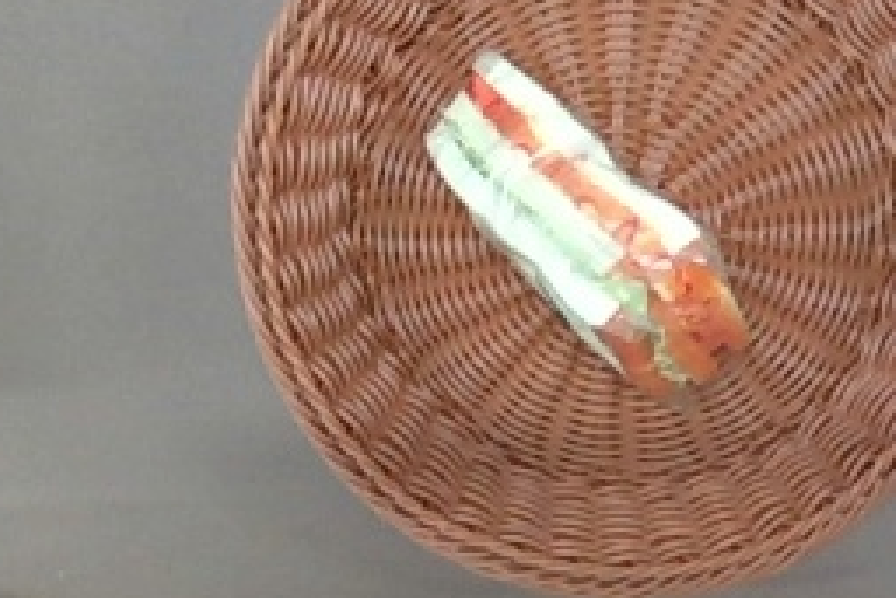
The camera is 57.0 centimeters above the work surface.
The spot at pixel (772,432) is 1.5 centimeters above the work surface.
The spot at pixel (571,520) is 3.2 centimeters above the work surface.
